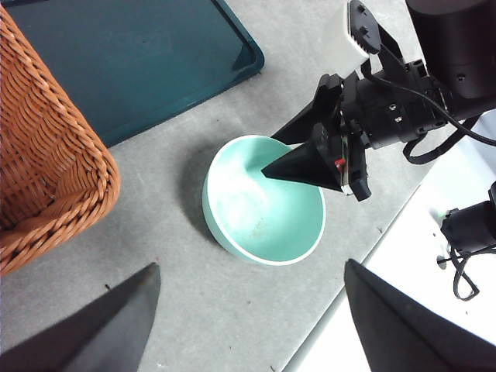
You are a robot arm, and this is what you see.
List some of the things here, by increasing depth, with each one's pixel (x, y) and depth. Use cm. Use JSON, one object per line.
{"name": "brown wicker basket", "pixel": [58, 179], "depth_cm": 25.8}
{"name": "dark teal tray", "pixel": [129, 67], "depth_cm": 34.6}
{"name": "mint green bowl", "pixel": [255, 217], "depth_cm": 35.9}

